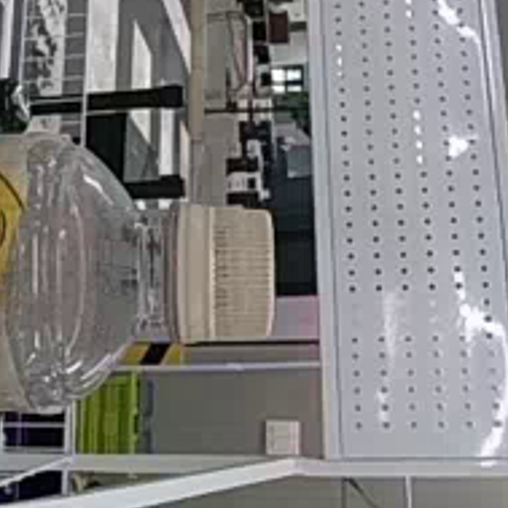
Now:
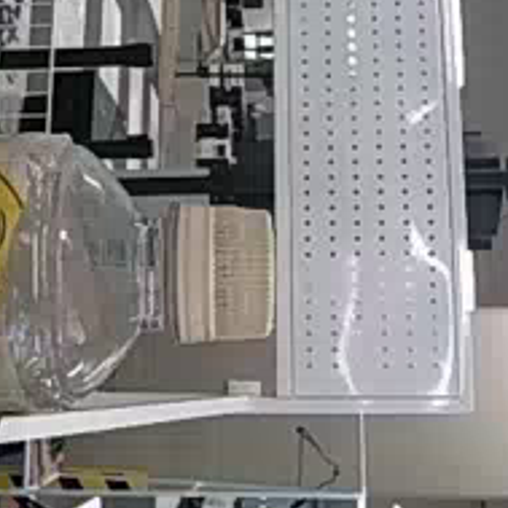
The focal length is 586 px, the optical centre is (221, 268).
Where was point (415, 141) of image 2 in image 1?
[461, 167]
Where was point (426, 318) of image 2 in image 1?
[482, 354]
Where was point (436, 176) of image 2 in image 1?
[486, 202]
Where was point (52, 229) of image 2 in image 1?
moved
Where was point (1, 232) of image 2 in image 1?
moved
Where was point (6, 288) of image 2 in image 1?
moved
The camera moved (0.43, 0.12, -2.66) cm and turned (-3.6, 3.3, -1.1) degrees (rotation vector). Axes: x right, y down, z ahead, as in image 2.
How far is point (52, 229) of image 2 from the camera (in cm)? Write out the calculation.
In image 1: it moved, so can't triangulate
Estimated depth ≈ 10.5 cm
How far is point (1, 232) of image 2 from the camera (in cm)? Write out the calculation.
In image 1: it moved, so can't triangulate
Estimated depth ≈ 10.1 cm
